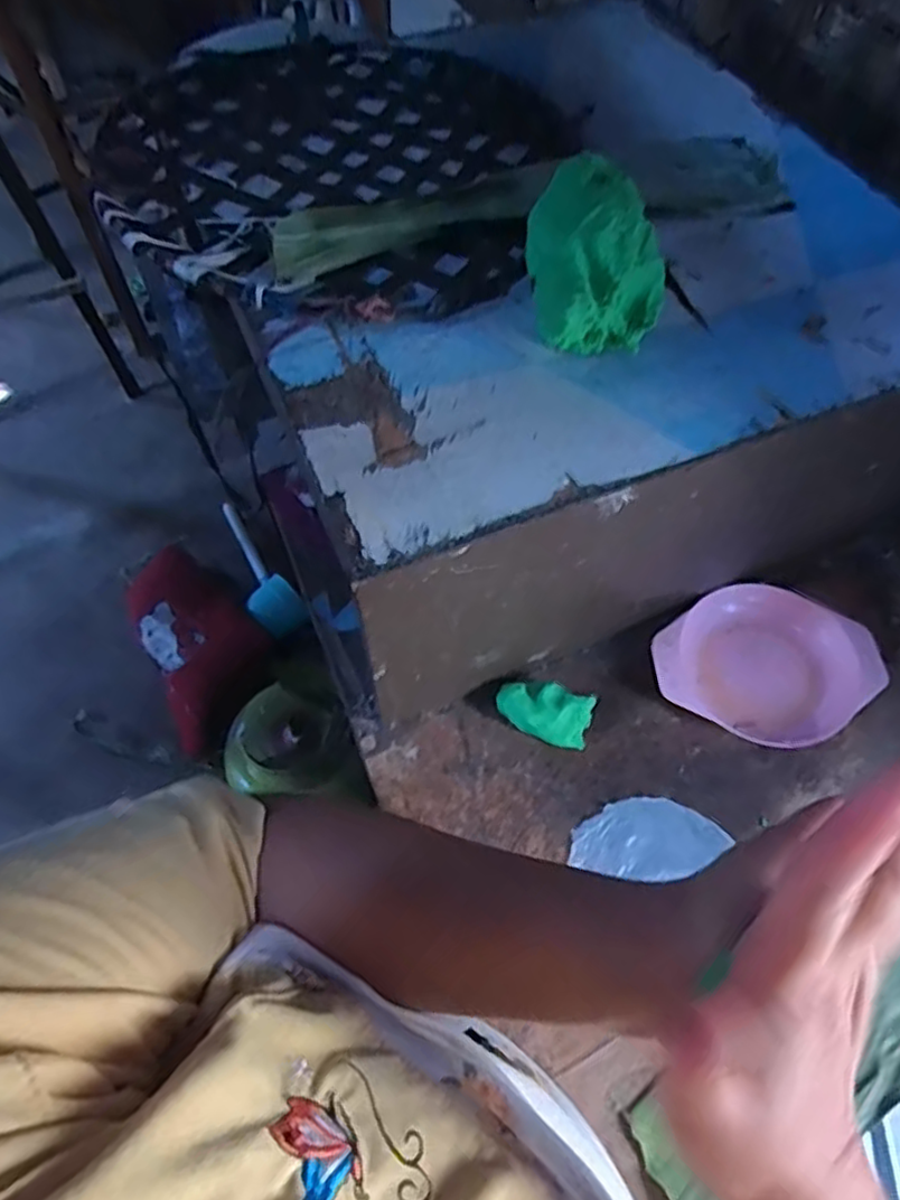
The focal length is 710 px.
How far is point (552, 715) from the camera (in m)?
0.57
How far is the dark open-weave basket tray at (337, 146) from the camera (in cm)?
59.0
